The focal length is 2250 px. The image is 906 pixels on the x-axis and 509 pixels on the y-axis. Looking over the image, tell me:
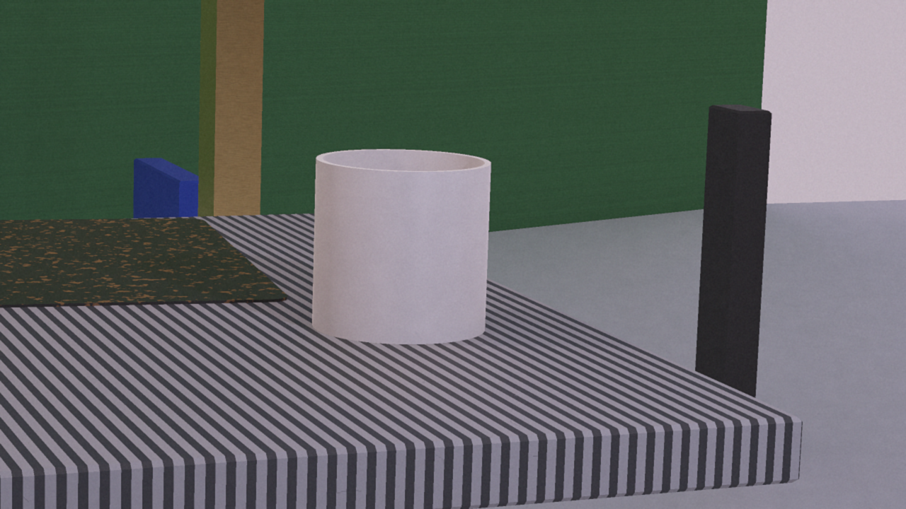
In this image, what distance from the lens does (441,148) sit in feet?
18.79

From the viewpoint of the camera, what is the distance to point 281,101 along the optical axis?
536.5cm

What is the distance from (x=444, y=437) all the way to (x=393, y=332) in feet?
0.57

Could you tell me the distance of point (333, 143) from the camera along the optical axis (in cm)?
549.0

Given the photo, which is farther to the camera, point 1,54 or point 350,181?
point 1,54

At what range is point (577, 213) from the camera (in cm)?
608.8

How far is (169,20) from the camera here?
16.795 ft

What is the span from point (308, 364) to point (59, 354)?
11.1 cm

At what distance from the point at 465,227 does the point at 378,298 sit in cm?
5.3

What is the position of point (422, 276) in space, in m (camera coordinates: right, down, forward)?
(-0.014, 0.010, 1.047)

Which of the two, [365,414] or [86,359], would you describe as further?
[86,359]

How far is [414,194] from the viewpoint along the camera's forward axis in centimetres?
103.9

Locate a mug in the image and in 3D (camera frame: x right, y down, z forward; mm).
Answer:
(400,246), at (-24, -4, 1043)

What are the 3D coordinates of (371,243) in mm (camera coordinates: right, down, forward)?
(-38, -5, 1045)

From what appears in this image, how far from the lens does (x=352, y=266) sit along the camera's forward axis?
3.447ft

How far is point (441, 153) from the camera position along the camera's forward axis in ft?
3.65

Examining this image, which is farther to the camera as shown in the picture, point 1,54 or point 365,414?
point 1,54

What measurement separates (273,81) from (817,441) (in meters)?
2.02
